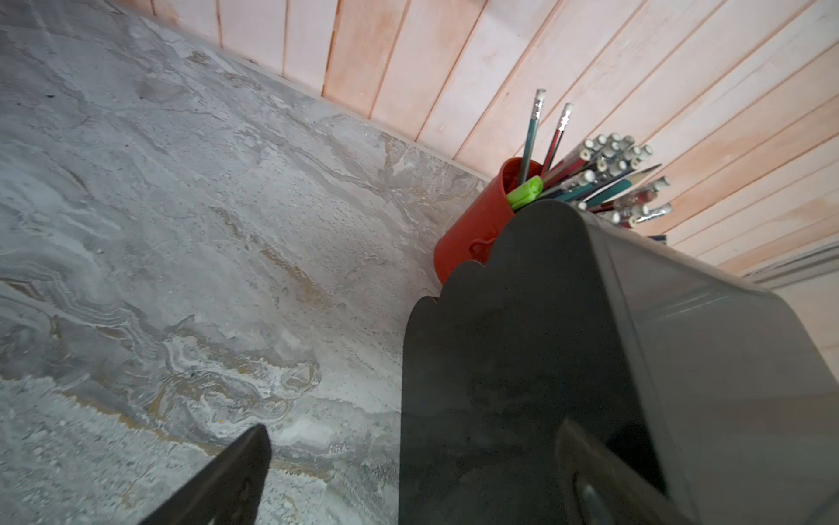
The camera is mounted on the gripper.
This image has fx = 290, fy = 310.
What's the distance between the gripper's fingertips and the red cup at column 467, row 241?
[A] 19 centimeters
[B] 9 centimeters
A

